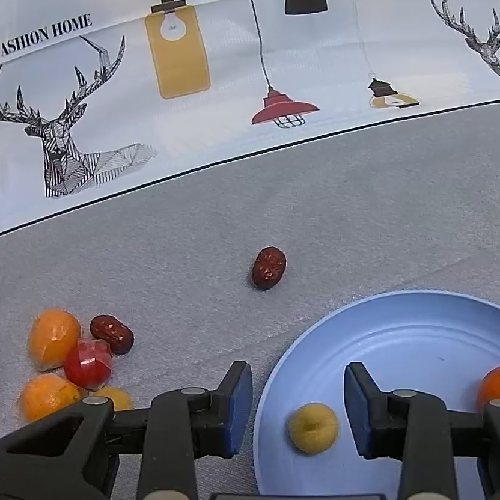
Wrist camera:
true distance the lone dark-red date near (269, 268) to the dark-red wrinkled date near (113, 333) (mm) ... 119
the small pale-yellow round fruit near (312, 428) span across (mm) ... 29
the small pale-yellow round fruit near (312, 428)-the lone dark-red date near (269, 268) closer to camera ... small pale-yellow round fruit
